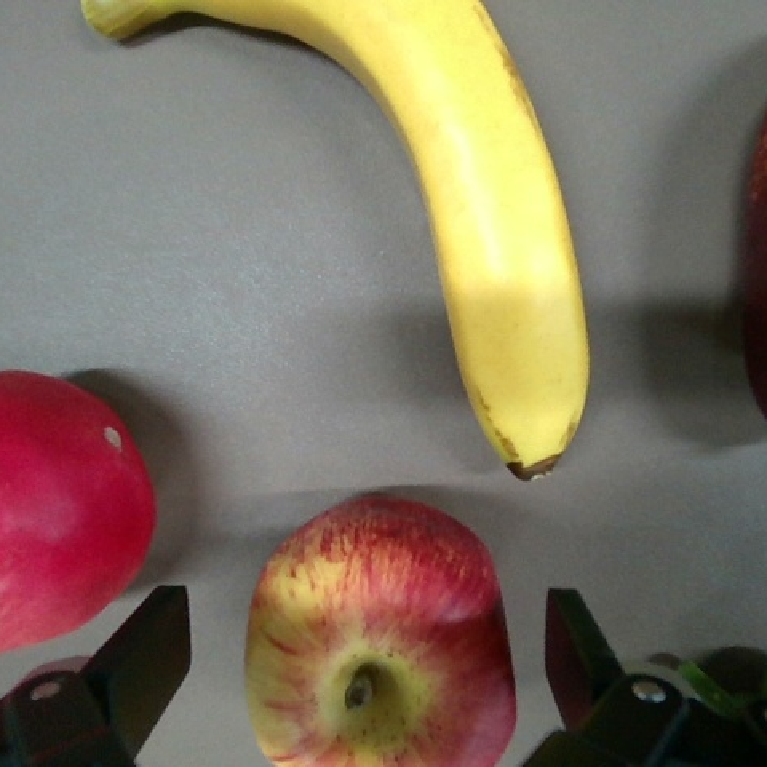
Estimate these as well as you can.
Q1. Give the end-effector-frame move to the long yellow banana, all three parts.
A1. right: 16 millimeters / up: 143 millimeters / back: 3 millimeters

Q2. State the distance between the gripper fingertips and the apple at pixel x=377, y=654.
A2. 24 millimeters

